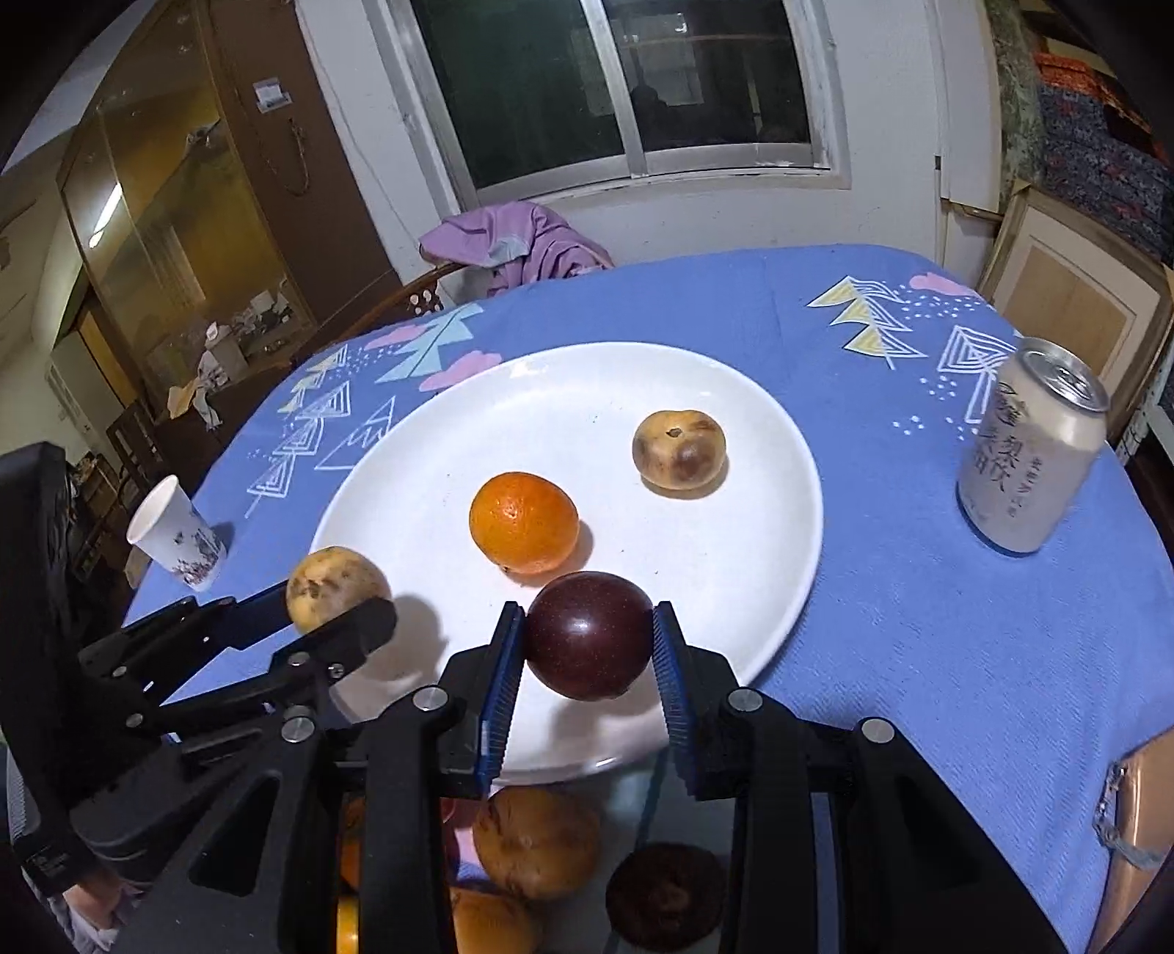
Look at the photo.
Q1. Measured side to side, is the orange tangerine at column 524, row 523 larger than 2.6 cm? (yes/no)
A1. yes

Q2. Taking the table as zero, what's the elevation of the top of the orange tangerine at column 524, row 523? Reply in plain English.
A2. Measured up from the table, the highest point of the orange tangerine at column 524, row 523 is at 5.4 cm.

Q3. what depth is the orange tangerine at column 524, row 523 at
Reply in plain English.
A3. Relative to the camera, the orange tangerine at column 524, row 523 sits at a depth of 17.9 cm.

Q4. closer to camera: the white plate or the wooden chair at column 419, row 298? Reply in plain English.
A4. Between the white plate and the wooden chair at column 419, row 298, the lens is nearest to the white plate.

